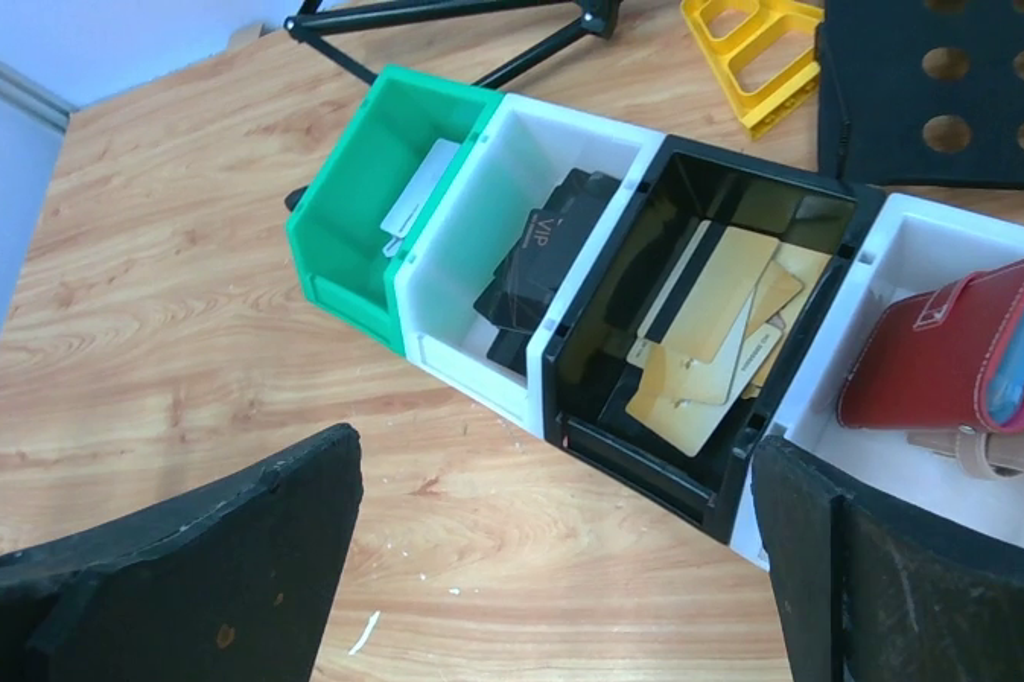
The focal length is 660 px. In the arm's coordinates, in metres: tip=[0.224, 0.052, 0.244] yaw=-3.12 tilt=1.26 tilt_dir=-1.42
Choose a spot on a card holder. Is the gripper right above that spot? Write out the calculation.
Card holder: at (997, 455)
Where the gripper would land: (719, 526)
Gap right in the image ≈ 0.117 m
Gap up in the image ≈ 0.018 m
Image right, in the arm's axes = (cos(yaw), sin(yaw)) = (cos(-3.12), sin(-3.12)) = (-1.000, -0.022)
Image up, in the arm's axes = (-sin(yaw), cos(yaw)) = (0.022, -1.000)
Move = gap right × image right + gap up × image up = 0.117 × (-1.000, -0.022) + 0.018 × (0.022, -1.000) = (-0.117, -0.021) m
New position = tip + move = (0.224, 0.052) + (-0.117, -0.021) = (0.107, 0.031) m
Distance to move = √((-0.117)² + (-0.021)²) = 0.119 m
Lined up (within 0.02 m)? 0.119 ≥ 0.02, so no
